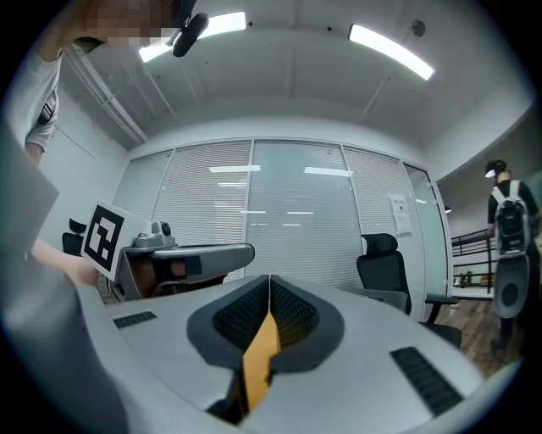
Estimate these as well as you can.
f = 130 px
Q1. Depth of pixel (240, 139) minus depth of pixel (315, 215), in m? Format: JSON
A1. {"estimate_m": 0.25}

Q2. quick q: pixel (308, 240) under 2 m from the cam? Format: JSON
A2. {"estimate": true}

Q3. quick check: pixel (167, 158) or pixel (276, 223) closer to cam? Format: JSON
A3. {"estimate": "pixel (276, 223)"}

Q4. depth of pixel (242, 163)
(in m) Format: JSON
A4. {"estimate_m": 1.29}

Q5. the depth at pixel (190, 170), in m? Format: JSON
A5. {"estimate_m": 1.26}

Q6. What is the direct line distance between pixel (190, 170) and pixel (308, 240), in m? Format: JSON
A6. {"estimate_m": 1.45}

Q7. Any idea how far pixel (240, 139) is from pixel (242, 163), in m? Format: JSON
A7. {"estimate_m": 0.36}

